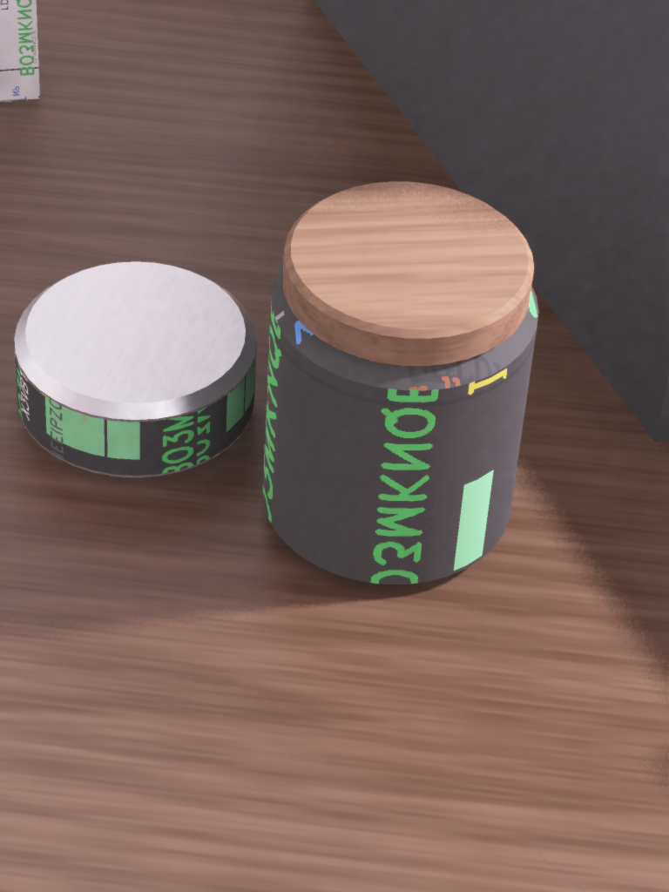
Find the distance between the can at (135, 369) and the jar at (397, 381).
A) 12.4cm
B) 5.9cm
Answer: A
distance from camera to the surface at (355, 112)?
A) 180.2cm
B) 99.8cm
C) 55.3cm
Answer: B
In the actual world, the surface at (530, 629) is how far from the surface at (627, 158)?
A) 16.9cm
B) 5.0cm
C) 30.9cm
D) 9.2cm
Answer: A
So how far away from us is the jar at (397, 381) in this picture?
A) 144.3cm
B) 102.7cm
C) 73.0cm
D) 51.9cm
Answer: C
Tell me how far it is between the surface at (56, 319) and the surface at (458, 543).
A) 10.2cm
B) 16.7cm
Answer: B
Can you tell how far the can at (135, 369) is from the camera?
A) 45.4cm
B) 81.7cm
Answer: B
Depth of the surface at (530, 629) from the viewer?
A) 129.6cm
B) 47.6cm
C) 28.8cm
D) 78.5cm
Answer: D
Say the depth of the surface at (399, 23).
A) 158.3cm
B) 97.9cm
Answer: B
